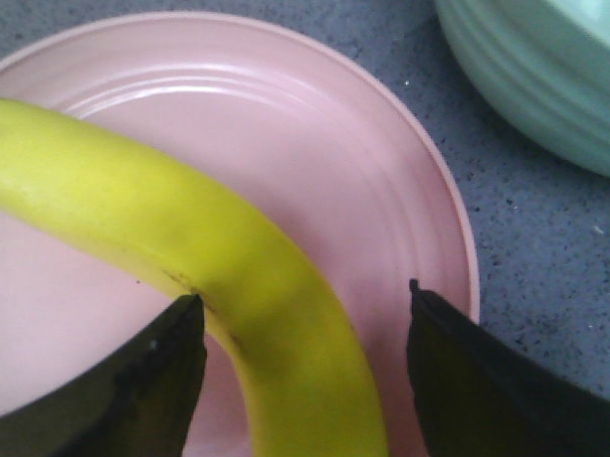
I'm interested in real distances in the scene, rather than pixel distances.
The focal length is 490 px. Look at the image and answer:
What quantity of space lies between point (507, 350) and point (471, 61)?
0.116 metres

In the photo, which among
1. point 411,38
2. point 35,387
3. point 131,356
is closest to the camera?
point 131,356

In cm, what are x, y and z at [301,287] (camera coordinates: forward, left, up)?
(13.9, 0.1, -1.7)

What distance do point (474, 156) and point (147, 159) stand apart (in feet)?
0.426

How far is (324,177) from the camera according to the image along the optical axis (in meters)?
0.188

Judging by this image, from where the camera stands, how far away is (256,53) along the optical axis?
0.623 feet

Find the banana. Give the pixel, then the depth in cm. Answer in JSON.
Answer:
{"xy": [216, 281], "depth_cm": 13.4}

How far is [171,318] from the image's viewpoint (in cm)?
9.8

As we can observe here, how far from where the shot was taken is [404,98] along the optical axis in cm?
20.9

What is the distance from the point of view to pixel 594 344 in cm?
18.2

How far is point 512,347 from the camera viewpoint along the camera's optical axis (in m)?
0.180

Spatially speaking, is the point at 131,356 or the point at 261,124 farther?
the point at 261,124

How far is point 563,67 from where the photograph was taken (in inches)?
5.05

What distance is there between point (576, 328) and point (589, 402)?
13.1cm

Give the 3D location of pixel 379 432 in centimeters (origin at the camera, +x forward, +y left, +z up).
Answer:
(13.5, -2.0, -5.5)

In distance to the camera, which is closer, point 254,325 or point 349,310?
point 254,325

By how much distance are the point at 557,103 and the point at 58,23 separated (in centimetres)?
19.2

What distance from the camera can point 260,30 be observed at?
0.185 metres
